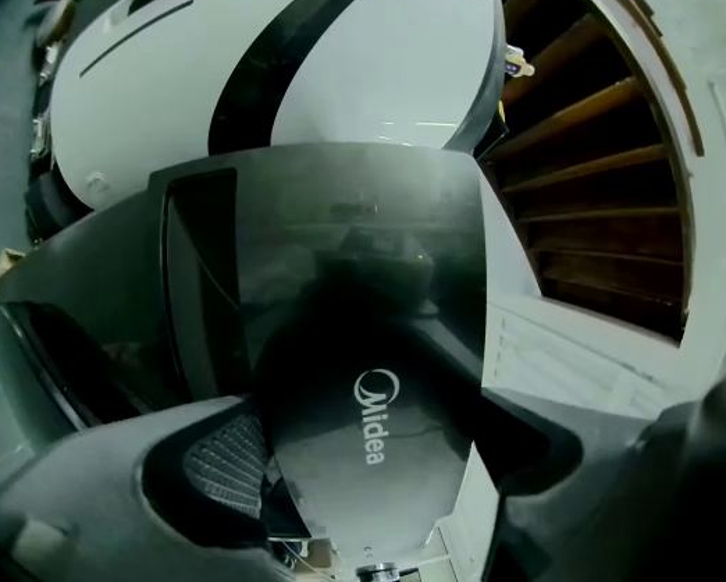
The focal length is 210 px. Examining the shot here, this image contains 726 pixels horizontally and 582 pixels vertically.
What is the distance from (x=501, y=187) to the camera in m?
1.323

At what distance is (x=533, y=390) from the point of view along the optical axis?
5.887 ft

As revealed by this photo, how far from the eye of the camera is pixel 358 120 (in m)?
0.247

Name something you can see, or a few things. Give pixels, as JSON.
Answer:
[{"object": "Midea logo", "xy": [372, 417]}, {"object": "wooden staircase", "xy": [595, 174]}]

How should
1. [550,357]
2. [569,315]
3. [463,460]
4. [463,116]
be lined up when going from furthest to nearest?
1. [550,357]
2. [569,315]
3. [463,116]
4. [463,460]

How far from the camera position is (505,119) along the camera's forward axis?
3.107 ft

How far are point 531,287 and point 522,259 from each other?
32.8 cm

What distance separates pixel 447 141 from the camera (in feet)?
0.942

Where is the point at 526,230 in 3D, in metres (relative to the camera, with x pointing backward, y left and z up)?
(-1.427, -1.361, 0.514)

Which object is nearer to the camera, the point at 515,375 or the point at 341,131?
the point at 341,131

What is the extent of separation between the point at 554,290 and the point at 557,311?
1.009 ft

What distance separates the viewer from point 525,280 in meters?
1.608

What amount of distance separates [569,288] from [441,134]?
195.3 cm

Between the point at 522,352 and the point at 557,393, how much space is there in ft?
2.058

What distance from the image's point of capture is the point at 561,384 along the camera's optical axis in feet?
4.663

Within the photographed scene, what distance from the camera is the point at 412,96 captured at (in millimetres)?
213

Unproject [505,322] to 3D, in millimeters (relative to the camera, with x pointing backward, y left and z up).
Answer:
(-2331, -1821, -410)

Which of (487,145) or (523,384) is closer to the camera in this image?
(487,145)
